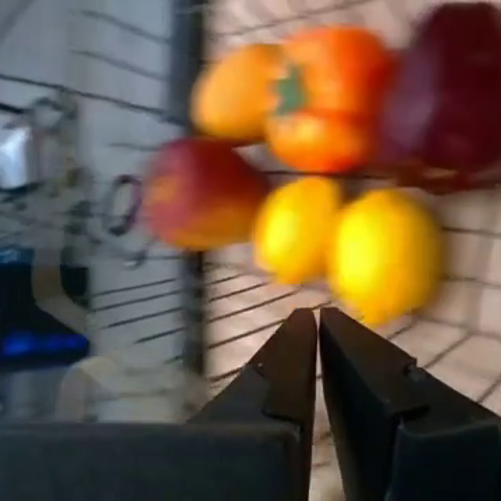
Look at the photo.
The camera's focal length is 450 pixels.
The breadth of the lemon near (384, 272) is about 5.9 centimetres.
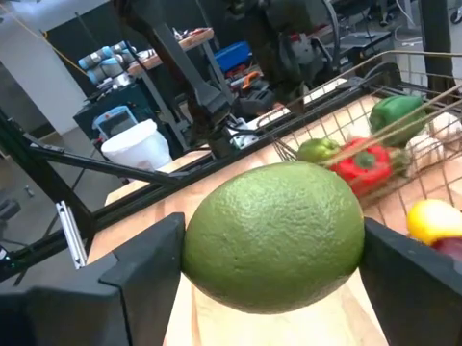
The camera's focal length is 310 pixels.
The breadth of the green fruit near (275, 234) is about 5.7 centimetres.
